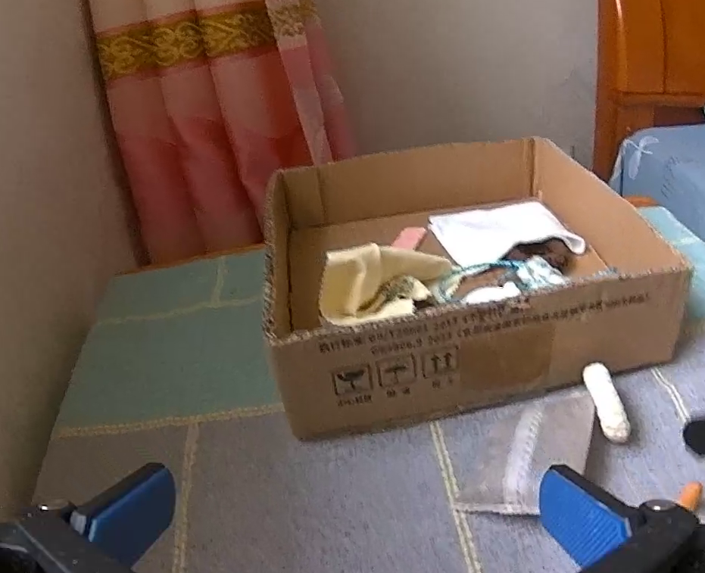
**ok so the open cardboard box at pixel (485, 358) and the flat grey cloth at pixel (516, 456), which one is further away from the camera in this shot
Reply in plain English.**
The open cardboard box.

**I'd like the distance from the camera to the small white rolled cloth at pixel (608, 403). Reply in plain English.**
It's about 271 millimeters away.

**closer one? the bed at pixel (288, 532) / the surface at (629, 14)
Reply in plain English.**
Closer: the bed at pixel (288, 532)

